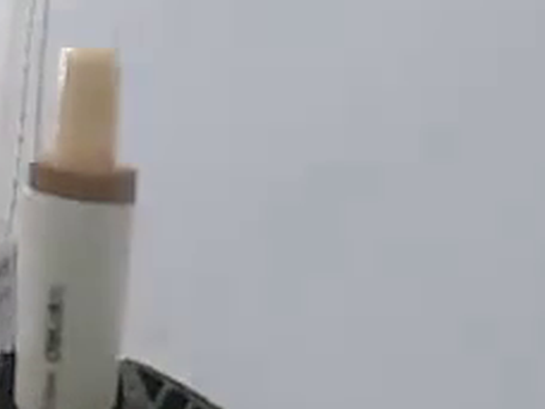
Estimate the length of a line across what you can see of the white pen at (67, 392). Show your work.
Real size ≈ 1.1 cm
Opposite edges: (15, 389), (115, 396)
Apparent size = √((115 − 15)² + (396 − 389)²) = 100 px
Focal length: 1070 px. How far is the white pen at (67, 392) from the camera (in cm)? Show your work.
Depth = focal length × real size / apparent size = 1070 × 1.1 / 100 = 11.8 cm
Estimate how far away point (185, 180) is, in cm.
55.3
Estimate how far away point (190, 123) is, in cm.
55.5
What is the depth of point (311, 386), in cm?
49.2
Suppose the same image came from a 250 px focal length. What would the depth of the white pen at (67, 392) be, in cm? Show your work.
Depth = focal length × real size / apparent size = 250 × 1.1 / 100 = 2.8 cm
